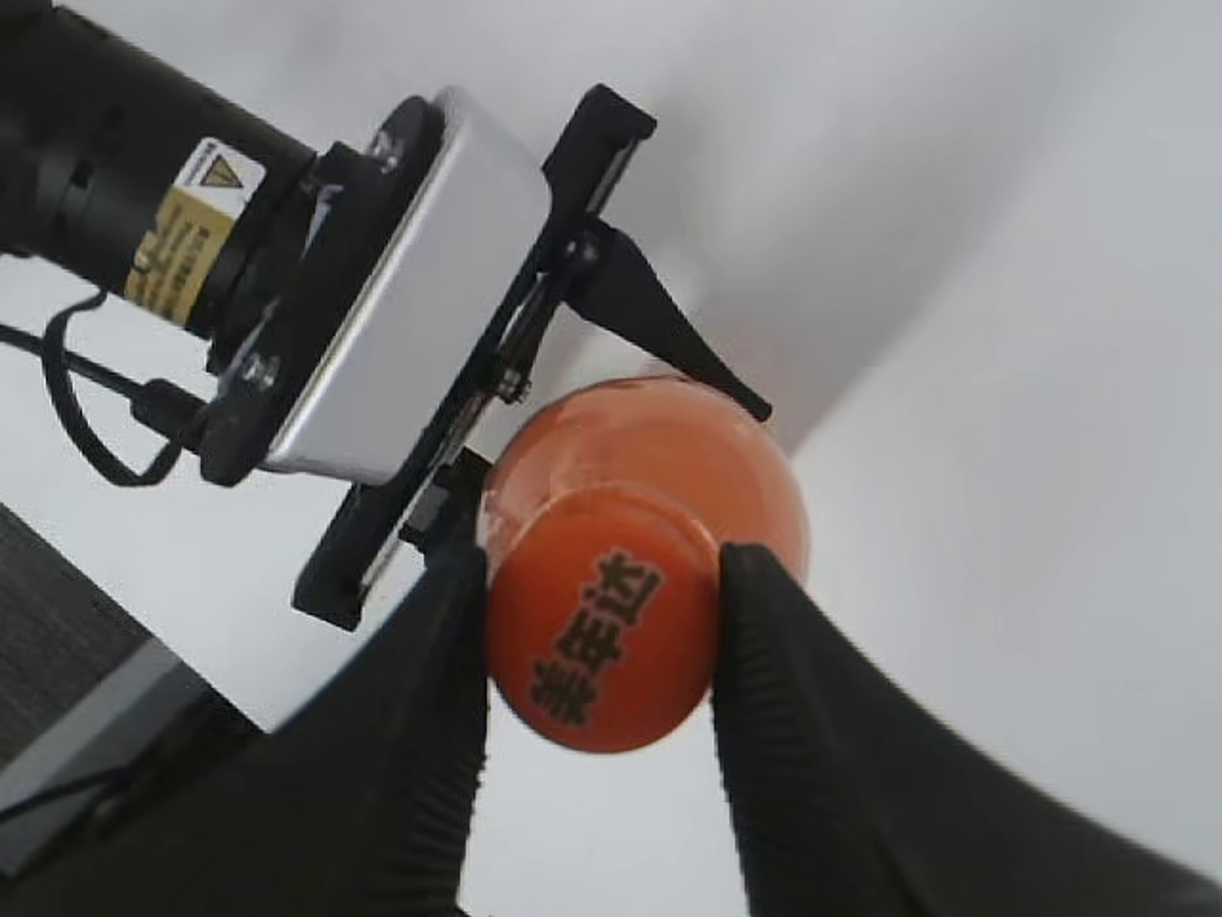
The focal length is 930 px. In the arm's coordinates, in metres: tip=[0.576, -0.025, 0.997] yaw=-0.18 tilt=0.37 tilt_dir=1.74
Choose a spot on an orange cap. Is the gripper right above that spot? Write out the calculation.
Orange cap: pixel (602, 640)
Where the gripper would land: (606, 620)
Gap right in the image: about 0.001 m
Gap up in the image: about 0.001 m
Image right, in the arm's axes = (cos(yaw), sin(yaw)) = (cos(-0.18), sin(-0.18)) = (0.984, -0.179)
Image up, in the arm's axes = (-sin(yaw), cos(yaw)) = (0.179, 0.984)
Move = gap right * image right + gap up * image up = 0.001 * (0.984, -0.179) + 0.001 * (0.179, 0.984) = (0.001, 0.001) m
Goal = tip + move = (0.576, -0.025) + (0.001, 0.001) = (0.577, -0.024) m
Length of the move = sqrt(0.001^2 + 0.001^2) = 0.001 m
Lined up (within 0.02 m)? 0.001 < 0.02, so yes
